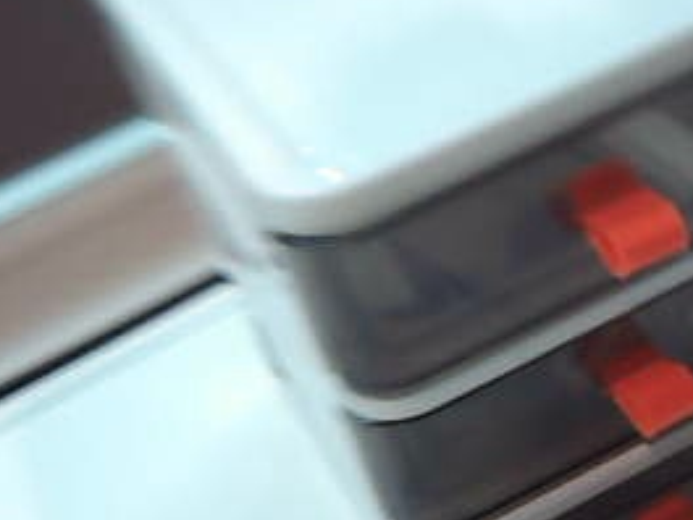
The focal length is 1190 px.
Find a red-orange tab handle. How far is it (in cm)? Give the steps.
Pixel: (636, 229)
Endpoints: (593, 167), (659, 262)
Size in the image = √((659 − 593)² + (262 − 167)²) = 116 px
Real size ≈ 2.4 cm
Distance = focal length × real size ÷ size in the image = 1190 × 2.4 ÷ 116 = 24.6 cm
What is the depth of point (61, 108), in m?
0.567
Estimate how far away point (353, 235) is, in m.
0.226
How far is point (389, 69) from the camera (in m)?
0.242
